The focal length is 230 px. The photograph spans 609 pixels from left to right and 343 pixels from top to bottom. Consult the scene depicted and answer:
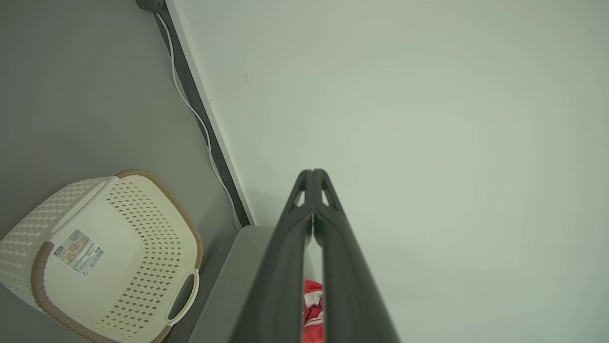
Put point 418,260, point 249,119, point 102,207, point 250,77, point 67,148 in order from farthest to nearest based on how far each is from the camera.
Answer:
point 418,260
point 249,119
point 250,77
point 102,207
point 67,148

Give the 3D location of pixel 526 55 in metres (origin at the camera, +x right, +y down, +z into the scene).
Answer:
(0.461, -0.229, 0.459)

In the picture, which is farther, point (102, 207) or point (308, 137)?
point (308, 137)

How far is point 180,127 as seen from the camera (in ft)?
2.021

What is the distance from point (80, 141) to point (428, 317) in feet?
4.869

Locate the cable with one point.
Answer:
(209, 145)

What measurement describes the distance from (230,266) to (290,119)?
43.8cm

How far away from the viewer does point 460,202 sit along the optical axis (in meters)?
0.707

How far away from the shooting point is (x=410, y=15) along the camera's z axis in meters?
0.461

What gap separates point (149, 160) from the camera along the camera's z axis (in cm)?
52.3

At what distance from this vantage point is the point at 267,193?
0.830 metres

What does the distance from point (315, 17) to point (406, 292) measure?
3.717 ft

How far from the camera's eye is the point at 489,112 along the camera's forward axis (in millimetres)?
542

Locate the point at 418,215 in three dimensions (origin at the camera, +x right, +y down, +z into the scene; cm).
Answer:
(37.6, 16.3, 76.6)

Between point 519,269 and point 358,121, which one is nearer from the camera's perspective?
point 358,121

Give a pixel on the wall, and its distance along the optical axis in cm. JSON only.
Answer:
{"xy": [427, 142], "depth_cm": 61.5}

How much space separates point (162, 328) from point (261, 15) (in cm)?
64.4

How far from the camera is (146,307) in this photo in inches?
16.69

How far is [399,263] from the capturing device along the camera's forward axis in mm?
927
